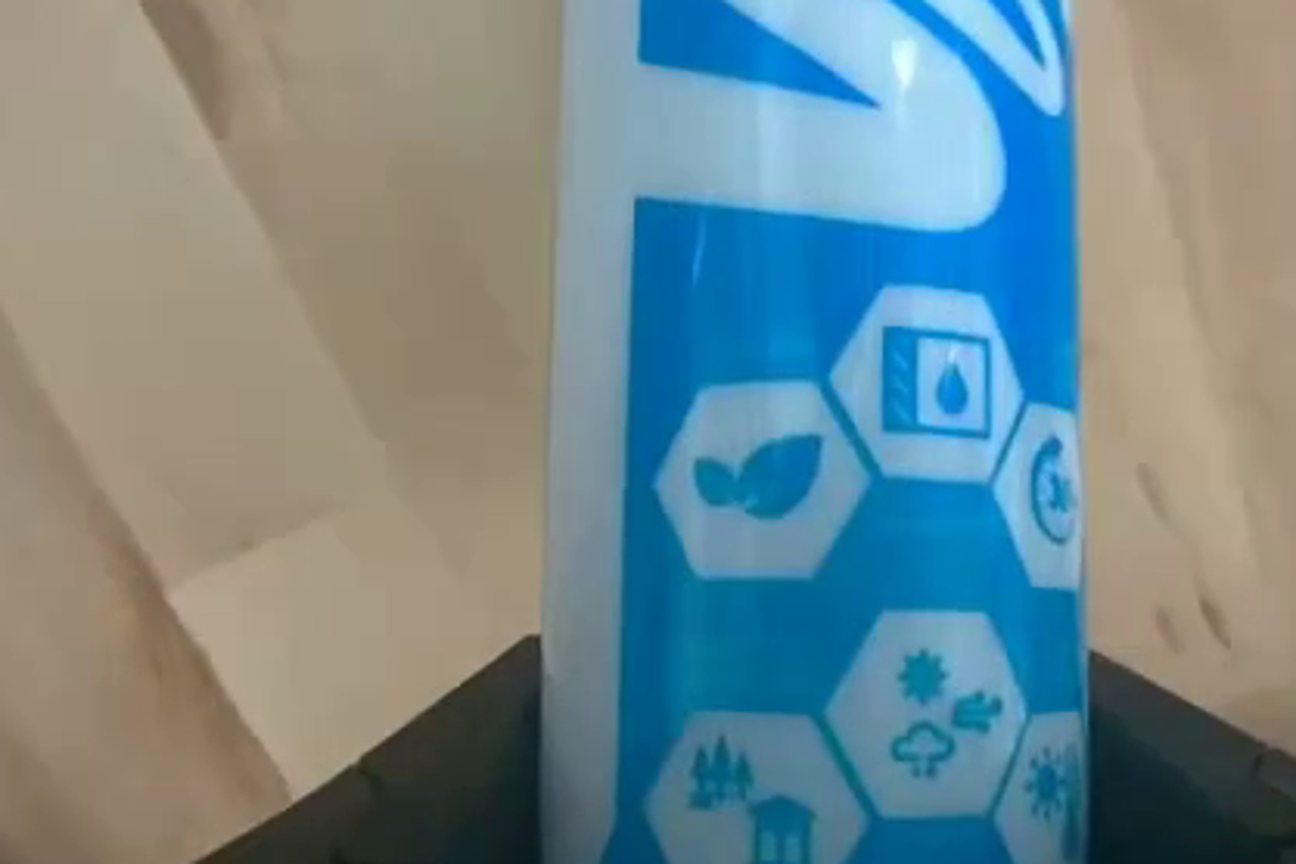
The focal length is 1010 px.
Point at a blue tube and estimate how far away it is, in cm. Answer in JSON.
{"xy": [812, 784], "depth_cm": 6.6}
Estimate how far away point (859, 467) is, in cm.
6.8
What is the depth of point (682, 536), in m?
0.069
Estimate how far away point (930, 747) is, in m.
0.067
